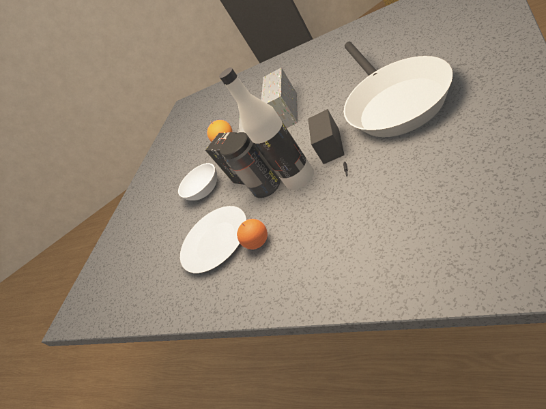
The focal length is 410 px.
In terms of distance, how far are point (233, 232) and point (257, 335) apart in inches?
10.45

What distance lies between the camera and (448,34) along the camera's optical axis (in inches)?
39.59

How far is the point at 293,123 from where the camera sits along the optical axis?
3.638ft

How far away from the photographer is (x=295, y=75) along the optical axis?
130.2 cm

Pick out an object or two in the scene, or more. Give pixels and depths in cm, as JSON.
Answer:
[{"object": "plate", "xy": [211, 239], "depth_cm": 96.4}, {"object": "box", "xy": [325, 137], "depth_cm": 88.1}, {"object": "pan", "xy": [397, 94], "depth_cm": 95.1}]

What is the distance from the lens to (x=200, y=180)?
45.75 inches

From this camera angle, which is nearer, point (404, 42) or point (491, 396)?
point (404, 42)

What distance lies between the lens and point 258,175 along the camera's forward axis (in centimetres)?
91.7

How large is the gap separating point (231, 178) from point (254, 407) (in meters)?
1.088

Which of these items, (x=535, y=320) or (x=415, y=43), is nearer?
(x=535, y=320)

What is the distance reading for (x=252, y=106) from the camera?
798 mm

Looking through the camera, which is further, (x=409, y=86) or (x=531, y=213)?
(x=409, y=86)

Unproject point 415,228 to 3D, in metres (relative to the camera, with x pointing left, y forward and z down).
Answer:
(-0.242, 0.690, 0.041)

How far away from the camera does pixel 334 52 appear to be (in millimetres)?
1266

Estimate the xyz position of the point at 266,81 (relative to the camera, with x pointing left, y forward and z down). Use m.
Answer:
(0.018, 1.154, -0.351)

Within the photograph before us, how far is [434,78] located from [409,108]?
0.316 feet

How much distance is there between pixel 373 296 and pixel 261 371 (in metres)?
1.272

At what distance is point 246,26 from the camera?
2.220 meters
